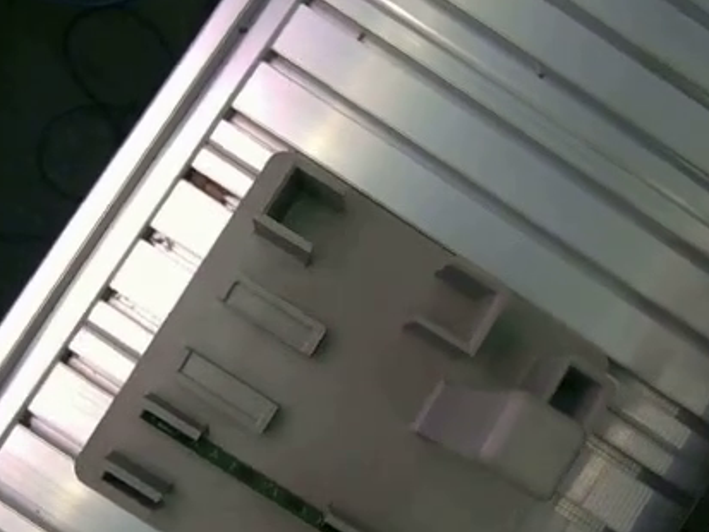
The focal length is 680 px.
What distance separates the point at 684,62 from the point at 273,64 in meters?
0.23

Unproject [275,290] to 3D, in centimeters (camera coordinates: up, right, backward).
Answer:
(-1.4, -4.2, -36.2)

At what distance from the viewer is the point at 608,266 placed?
1.283ft

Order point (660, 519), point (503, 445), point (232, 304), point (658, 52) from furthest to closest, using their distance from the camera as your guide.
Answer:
point (658, 52) > point (660, 519) > point (232, 304) > point (503, 445)

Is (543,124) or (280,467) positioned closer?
(280,467)

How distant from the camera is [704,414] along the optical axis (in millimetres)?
386

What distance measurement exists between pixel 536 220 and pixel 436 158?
65mm

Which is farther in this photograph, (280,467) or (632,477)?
(632,477)

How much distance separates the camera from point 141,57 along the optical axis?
4.011 feet

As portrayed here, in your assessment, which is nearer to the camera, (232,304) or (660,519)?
(232,304)

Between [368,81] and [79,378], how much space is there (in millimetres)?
228

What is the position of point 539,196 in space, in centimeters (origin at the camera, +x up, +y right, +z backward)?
(3.8, 10.3, -39.2)

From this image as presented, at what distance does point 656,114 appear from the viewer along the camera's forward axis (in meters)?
0.40

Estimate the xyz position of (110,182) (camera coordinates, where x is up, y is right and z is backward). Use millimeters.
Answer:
(46, -134, -367)

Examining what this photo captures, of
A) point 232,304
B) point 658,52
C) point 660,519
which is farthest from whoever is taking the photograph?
point 658,52

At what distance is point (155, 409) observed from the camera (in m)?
0.33

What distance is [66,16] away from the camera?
3.992ft

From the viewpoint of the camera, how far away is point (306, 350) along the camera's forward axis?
1.149 feet

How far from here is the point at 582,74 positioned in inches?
15.86

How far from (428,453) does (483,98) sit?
200 mm

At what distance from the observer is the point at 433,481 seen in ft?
1.18

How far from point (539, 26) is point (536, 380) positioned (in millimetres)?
201

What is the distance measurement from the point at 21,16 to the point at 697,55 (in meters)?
1.17
